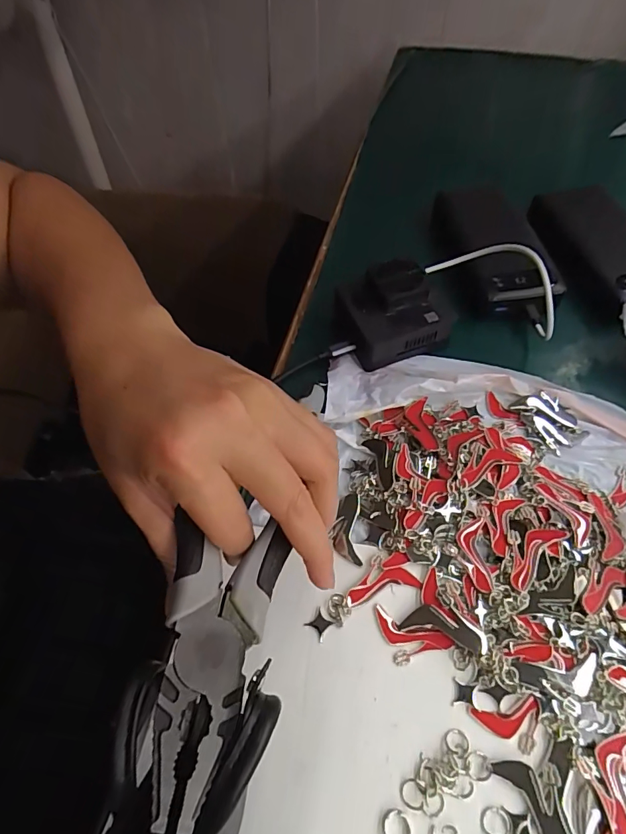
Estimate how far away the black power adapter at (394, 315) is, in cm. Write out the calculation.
Opposite edges: (349, 345), (437, 288)
Actual size ≈ 8.3 cm
Size in pixels = √((437 − 349)² + (345 − 288)²) = 105 px
Focal length ≈ 450 px
Distance from the camera = focal length × actual size / size in pixels = 450 × 8.3 / 105 = 35.6 cm
